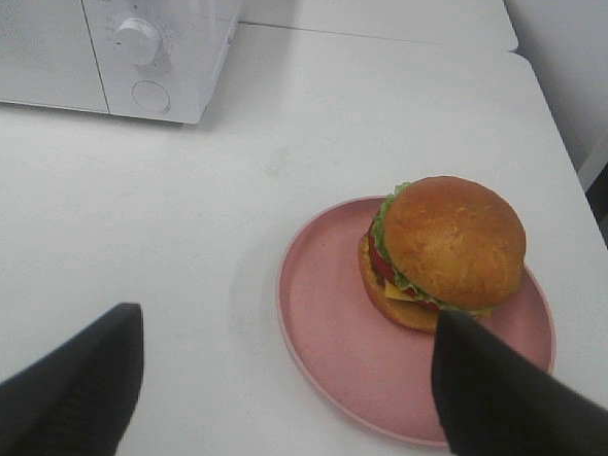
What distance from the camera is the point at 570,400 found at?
86 mm

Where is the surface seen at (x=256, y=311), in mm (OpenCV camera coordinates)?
(-36, 63, 392)

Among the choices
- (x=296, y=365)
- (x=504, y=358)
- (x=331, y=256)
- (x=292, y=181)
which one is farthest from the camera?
(x=292, y=181)

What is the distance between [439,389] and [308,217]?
1.121ft

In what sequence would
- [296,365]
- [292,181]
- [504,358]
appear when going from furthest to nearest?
[292,181] > [296,365] > [504,358]

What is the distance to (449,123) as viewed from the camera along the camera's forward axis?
557 millimetres

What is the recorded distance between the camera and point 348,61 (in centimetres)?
62.5

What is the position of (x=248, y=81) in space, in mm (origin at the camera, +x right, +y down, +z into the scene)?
(-64, -169, 588)

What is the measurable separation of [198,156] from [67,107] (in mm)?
145

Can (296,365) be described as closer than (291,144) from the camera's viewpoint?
Yes

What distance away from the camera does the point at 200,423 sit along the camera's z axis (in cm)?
33.7

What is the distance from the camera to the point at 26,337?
372 mm

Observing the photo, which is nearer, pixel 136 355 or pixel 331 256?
pixel 136 355

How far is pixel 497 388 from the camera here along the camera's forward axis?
3.74 inches

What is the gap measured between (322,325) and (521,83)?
416mm

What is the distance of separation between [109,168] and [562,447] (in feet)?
1.557

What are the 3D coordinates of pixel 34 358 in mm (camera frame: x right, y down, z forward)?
(-187, 91, 361)

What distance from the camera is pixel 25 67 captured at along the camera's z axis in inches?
18.94

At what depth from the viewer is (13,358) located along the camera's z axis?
1.187 ft

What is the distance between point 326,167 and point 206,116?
145mm

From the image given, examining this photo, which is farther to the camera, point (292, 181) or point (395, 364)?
point (292, 181)

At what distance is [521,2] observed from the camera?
0.746m

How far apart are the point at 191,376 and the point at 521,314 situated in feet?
0.786
